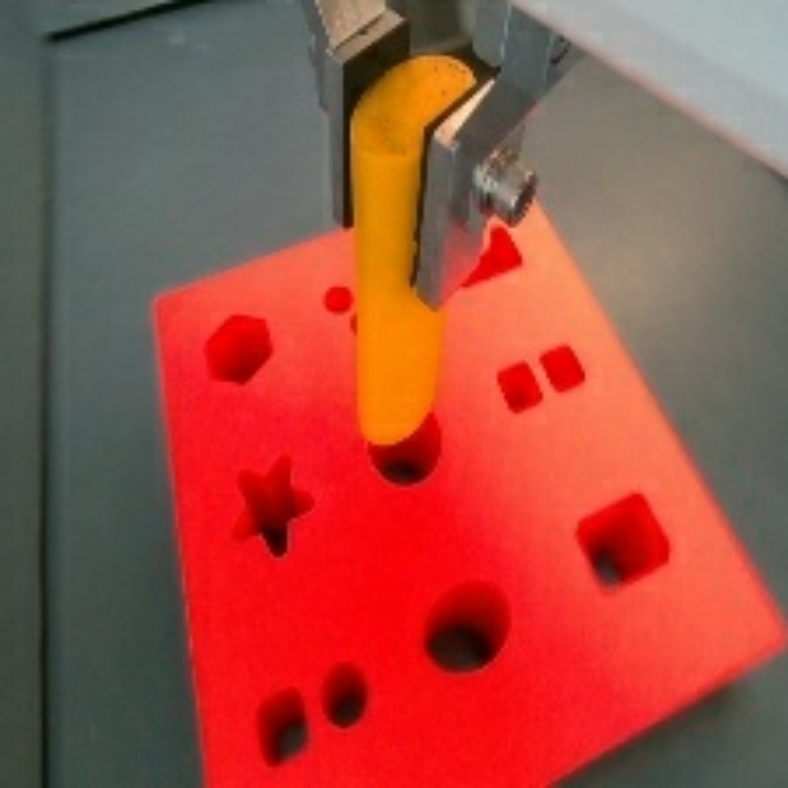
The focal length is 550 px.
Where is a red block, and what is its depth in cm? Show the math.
Pixel: (516, 590)
Opposite edges: (181, 539), (699, 478)
Size in the image = √((699 − 181)² + (539 − 478)²) = 522 px
Real size ≈ 23.5 cm
Distance = focal length × real size ÷ size in the image = 550 × 23.5 ÷ 522 = 24.8 cm
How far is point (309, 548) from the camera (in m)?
0.24
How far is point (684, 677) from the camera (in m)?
0.21
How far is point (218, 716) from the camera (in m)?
0.21
